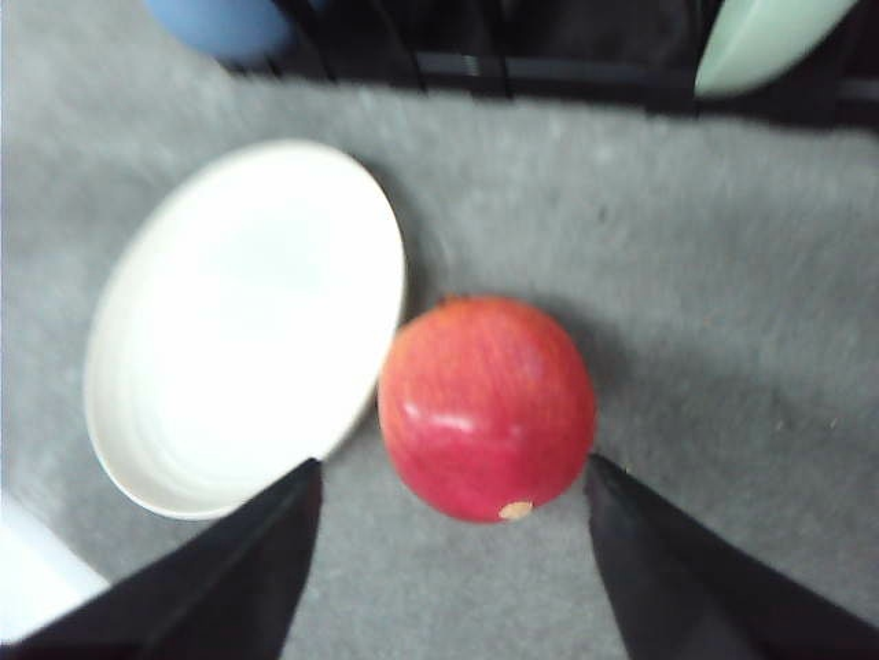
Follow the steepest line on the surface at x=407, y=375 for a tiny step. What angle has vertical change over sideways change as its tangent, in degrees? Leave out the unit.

20

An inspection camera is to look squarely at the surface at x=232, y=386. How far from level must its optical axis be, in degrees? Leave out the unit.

88

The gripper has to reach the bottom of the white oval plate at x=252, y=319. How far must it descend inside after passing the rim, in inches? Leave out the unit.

1

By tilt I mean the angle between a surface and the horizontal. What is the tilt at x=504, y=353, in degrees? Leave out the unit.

30

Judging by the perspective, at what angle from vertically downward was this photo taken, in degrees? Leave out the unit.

33

